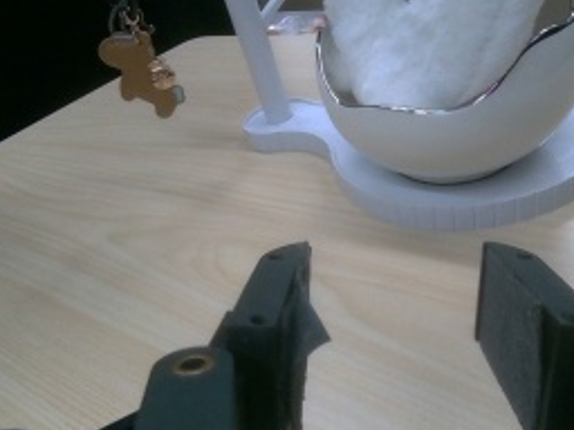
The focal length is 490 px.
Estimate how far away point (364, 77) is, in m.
0.246
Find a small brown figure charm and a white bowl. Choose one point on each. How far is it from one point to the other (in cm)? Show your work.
Small brown figure charm: at (126, 50), depth ≈ 30.4 cm
White bowl: at (449, 144), depth ≈ 21.6 cm
Gap in the image plane ≈ 20.0 cm
Depth gap = 30.4 - 21.6 = 8.8 cm
Straight-line distance = √(gap in the image plane² + depth gap²) = √(20.0² + 8.8²) = 21.9 cm
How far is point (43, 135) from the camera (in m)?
0.484
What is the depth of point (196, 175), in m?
0.356
